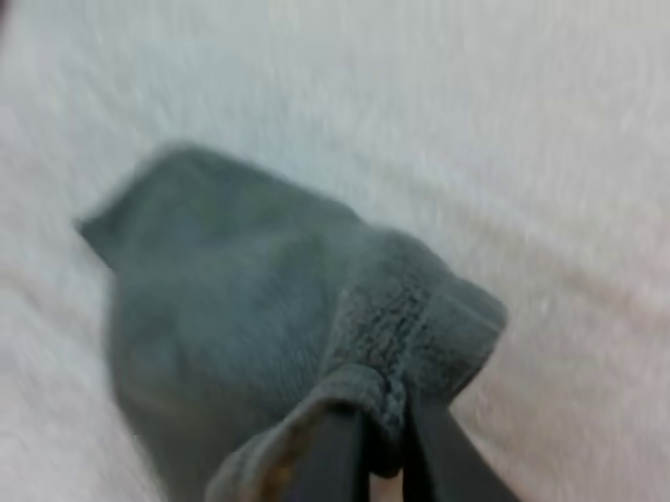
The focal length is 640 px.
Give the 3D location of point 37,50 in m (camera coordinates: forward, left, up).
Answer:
(0.418, 0.199, 0.137)

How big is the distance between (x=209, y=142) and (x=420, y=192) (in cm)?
14.3

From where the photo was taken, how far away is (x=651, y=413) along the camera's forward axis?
16.41 inches

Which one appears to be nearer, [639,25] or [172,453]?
[172,453]

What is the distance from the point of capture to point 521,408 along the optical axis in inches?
16.13

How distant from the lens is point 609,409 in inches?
16.33

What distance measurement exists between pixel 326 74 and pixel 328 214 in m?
0.109

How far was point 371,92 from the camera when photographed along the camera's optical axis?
0.437 metres

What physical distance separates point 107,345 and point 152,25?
213 mm

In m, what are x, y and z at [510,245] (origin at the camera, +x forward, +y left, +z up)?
(0.428, -0.112, 0.010)

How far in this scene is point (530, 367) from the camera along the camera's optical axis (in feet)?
1.362

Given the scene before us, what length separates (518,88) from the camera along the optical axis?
0.448 meters

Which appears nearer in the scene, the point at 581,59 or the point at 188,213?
the point at 188,213

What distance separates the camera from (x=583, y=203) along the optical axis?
0.438 metres

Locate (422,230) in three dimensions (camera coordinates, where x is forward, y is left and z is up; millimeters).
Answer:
(424, -53, 20)

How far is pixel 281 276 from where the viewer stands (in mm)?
358

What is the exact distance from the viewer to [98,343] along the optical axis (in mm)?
391

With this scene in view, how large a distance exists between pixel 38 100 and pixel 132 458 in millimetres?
234

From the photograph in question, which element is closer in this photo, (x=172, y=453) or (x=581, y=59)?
(x=172, y=453)

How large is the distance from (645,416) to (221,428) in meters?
0.271

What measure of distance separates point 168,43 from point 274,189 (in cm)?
13.1
